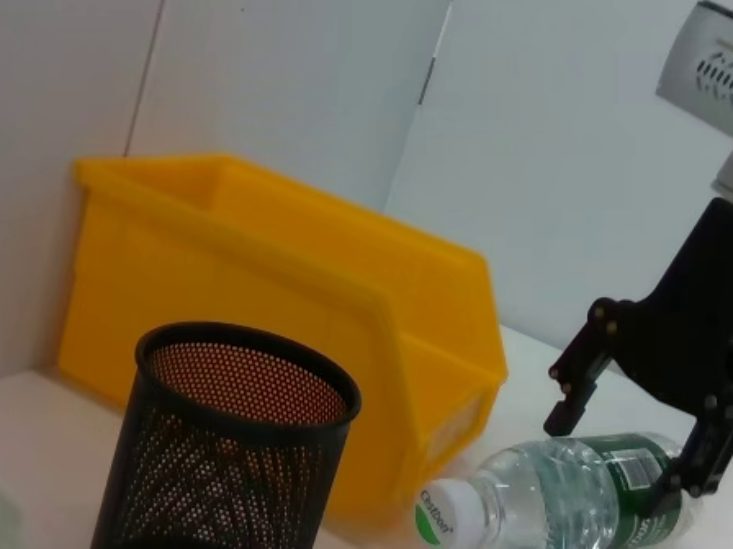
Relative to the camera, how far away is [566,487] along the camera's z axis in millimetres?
478

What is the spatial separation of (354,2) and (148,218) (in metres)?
0.291

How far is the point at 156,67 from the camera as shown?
536 millimetres

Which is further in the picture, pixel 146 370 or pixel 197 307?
pixel 197 307

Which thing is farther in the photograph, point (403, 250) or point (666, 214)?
point (666, 214)

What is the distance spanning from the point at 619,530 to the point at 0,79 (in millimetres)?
358

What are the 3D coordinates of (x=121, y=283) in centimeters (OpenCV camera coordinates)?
(-12.5, 0.5, 51.1)

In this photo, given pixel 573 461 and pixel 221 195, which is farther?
pixel 221 195

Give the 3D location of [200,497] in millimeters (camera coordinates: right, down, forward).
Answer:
(-55, 74, 336)

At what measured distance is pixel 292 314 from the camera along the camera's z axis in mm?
465

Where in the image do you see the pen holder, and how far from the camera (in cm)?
(220, 499), 33.7 cm

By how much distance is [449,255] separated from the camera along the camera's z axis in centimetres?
56.1

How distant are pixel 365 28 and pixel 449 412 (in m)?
0.358

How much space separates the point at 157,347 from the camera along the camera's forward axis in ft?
1.218

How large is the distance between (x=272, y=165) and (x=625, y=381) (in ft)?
1.134

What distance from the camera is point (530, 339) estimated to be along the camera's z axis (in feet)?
2.800

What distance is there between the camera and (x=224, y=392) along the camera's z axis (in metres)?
0.401

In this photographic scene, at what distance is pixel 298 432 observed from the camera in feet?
1.090
